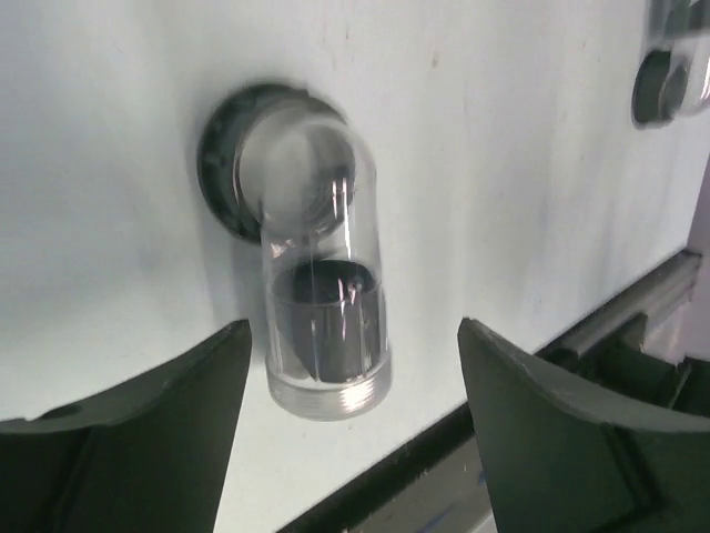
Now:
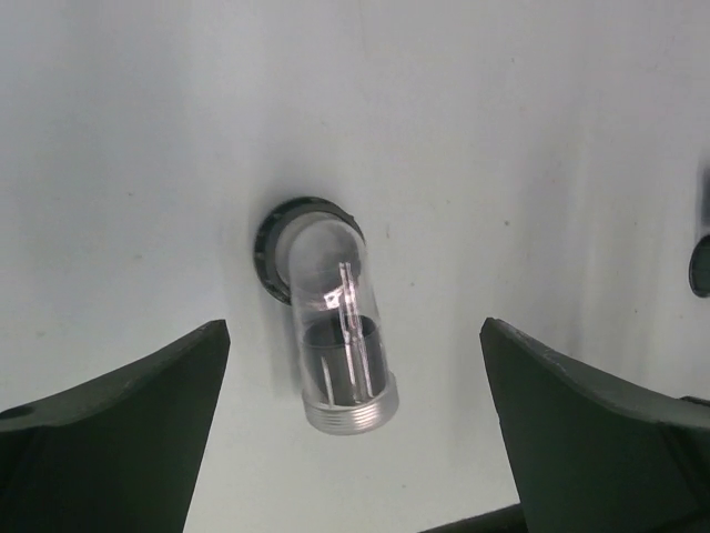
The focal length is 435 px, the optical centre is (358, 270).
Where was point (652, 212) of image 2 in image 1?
[603, 26]
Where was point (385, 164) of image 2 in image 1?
out of view
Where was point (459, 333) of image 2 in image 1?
[393, 230]
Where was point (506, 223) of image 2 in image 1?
[438, 61]
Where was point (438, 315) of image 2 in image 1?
[363, 213]
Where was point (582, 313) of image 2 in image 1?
[531, 172]
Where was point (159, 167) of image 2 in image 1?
out of view
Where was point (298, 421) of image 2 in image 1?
hidden
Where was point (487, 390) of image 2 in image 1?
[434, 290]
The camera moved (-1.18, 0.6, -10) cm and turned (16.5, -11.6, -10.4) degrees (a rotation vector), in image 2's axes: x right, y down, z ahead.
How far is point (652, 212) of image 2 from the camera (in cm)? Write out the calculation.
Same point in image 1: (603, 26)
Lens distortion: small
Without the rotation = (603, 26) rotated by (-16.5, 11.6, 10.4) degrees = (734, 203)
Parallax in x = 734 − 652 = 82 px
Pixels from centre = 734 − 358 = 376 px
Depth = (focal length × move right − pixels from centre × move ahead) / parallax = (435 × (-1.18) − 376 × (-10)) / 82 = (-513.3 − (-3760)) / 82 = 3246.7 / 82 = 39.6 cm
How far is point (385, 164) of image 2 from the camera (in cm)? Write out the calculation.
Same point in image 1: out of view, so can't triangulate
Estimated depth ≈ 28.0 cm
